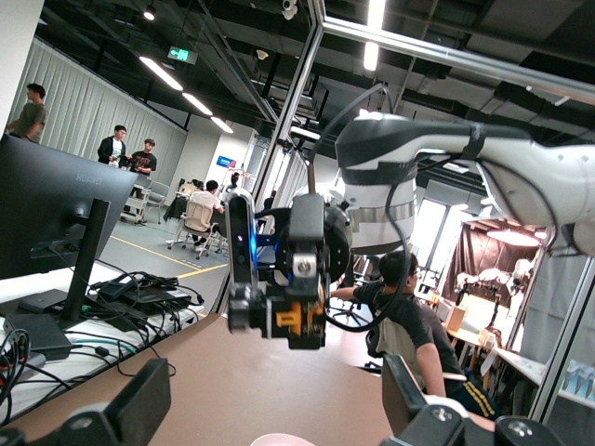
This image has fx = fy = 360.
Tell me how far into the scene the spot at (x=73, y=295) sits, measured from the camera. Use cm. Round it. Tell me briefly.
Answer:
In camera coordinates, the spot at (x=73, y=295) has a depth of 95 cm.
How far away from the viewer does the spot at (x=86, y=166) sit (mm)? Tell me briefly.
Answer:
From the viewpoint of this photo, the spot at (x=86, y=166) is 930 mm away.
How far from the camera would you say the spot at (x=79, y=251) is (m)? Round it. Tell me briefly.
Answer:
The estimated depth of the spot at (x=79, y=251) from the camera is 0.95 m.
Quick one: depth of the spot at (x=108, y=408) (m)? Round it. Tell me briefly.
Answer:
Relative to the camera, the spot at (x=108, y=408) sits at a depth of 0.12 m.
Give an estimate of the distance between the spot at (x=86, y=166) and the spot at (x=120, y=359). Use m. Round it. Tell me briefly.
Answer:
Measured point to point, the spot at (x=86, y=166) and the spot at (x=120, y=359) are 0.50 m apart.
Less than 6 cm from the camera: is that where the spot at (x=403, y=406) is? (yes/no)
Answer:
no
